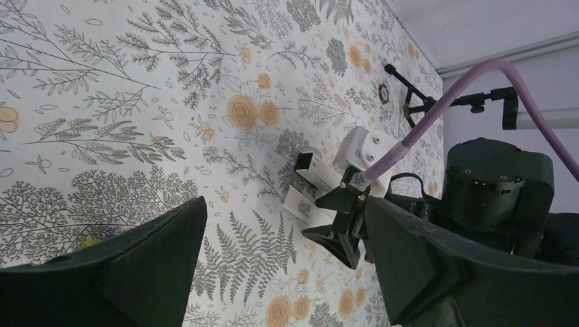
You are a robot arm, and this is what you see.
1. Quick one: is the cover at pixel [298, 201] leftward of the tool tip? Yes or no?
no
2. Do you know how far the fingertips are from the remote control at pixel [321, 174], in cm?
23.7cm
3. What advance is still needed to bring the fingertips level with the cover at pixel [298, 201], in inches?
5.1in
